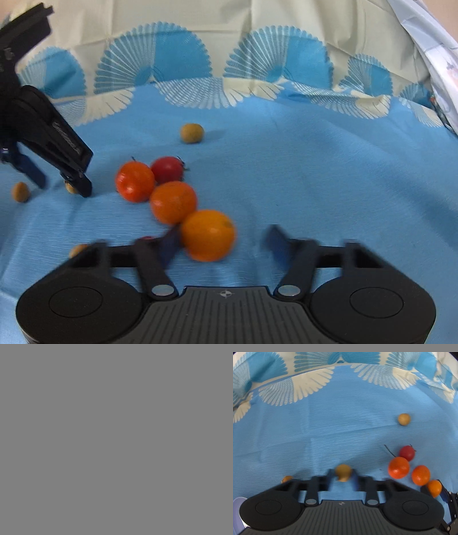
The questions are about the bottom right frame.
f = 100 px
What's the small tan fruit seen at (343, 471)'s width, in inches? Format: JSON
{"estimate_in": 0.9}
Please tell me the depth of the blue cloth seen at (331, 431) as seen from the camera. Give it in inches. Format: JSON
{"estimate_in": 7.4}
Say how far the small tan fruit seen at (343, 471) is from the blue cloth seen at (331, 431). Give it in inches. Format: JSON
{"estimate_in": 3.2}
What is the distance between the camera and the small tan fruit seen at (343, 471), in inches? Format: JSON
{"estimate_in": 5.4}
